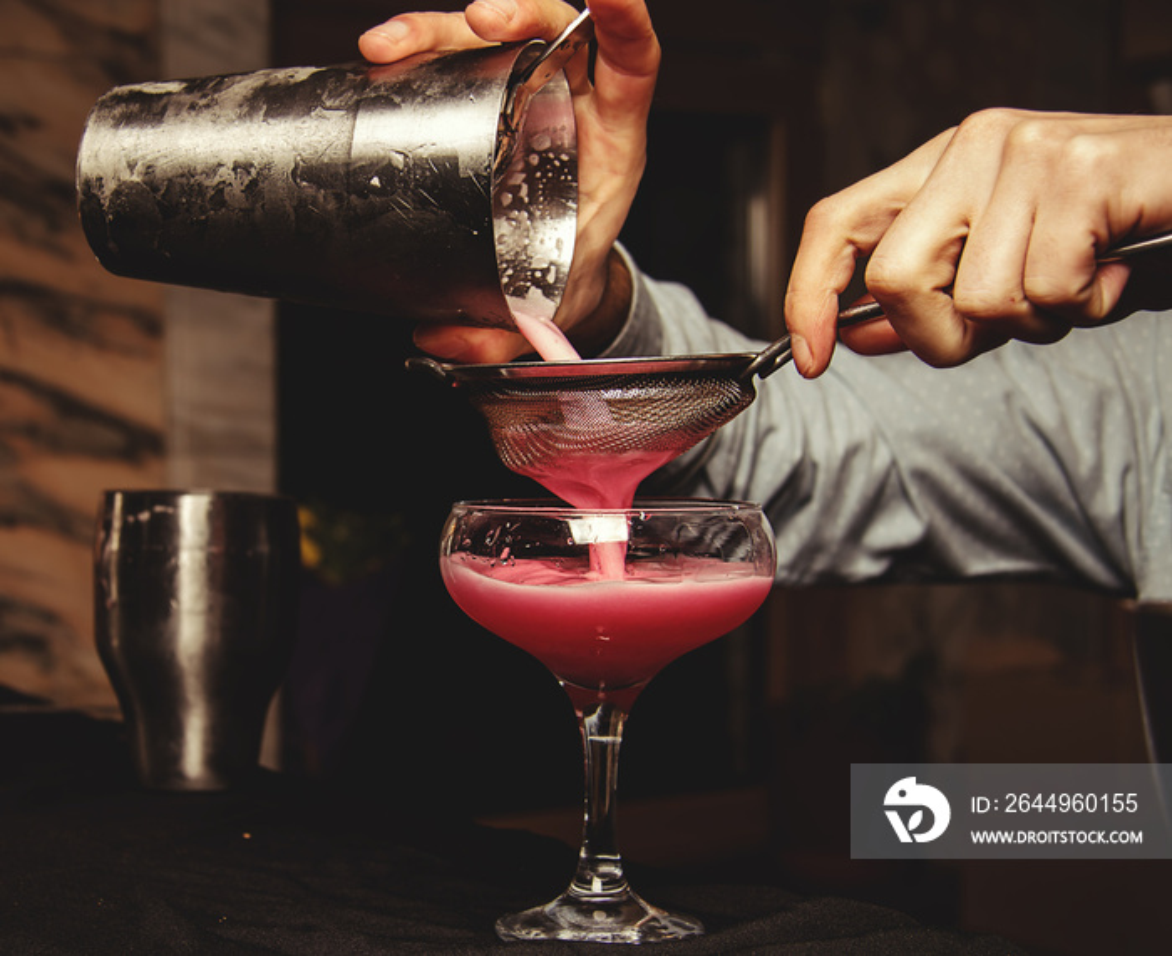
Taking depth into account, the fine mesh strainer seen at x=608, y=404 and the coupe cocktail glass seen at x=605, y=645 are 80 mm apart.
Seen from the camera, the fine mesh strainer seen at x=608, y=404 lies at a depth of 594 mm.
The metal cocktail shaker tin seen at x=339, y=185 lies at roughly 594 mm from the camera.
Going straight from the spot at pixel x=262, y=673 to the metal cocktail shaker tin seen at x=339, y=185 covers 185 mm.
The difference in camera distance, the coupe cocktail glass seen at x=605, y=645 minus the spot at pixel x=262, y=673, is -100 mm.
